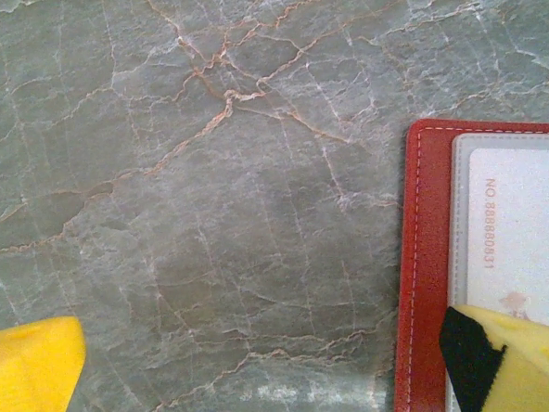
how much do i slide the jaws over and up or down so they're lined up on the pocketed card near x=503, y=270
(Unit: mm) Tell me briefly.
72 mm right and 4 mm up, then it's aligned.

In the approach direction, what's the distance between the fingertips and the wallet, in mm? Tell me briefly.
10 mm in the pointing direction.

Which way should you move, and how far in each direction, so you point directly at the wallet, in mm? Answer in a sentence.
Shift 51 mm right and 29 mm down.

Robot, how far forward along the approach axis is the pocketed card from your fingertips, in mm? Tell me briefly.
Approx. 18 mm.

